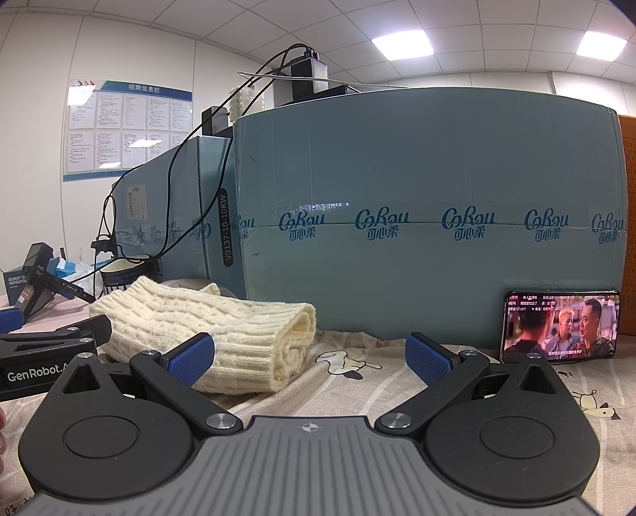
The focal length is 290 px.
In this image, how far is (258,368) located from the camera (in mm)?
198

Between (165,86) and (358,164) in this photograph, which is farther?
(165,86)

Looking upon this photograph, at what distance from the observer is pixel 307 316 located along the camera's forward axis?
24.6cm

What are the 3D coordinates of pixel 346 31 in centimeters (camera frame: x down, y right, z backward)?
(-229.7, 38.0, -225.4)

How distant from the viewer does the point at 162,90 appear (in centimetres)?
203.7

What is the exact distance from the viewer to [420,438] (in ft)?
0.180

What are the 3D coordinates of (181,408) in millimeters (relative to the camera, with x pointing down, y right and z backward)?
(35, -30, -60)

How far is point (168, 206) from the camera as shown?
446 millimetres

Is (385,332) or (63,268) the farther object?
(63,268)

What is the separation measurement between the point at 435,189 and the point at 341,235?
0.346ft

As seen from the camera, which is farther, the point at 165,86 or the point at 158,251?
the point at 165,86

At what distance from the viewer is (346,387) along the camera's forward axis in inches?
8.71

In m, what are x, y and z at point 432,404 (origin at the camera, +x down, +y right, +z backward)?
(0.034, 0.030, -0.061)

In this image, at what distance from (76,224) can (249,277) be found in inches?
81.10

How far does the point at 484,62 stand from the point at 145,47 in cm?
370.1

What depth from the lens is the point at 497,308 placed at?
24.9cm

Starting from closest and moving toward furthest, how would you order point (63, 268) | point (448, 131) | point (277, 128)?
1. point (448, 131)
2. point (277, 128)
3. point (63, 268)

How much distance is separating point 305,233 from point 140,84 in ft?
8.324

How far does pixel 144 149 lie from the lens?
2025 mm

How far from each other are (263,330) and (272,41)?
3.261 m

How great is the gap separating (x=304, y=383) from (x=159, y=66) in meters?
2.837

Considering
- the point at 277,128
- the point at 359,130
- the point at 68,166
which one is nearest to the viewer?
the point at 359,130

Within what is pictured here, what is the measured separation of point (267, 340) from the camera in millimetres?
207
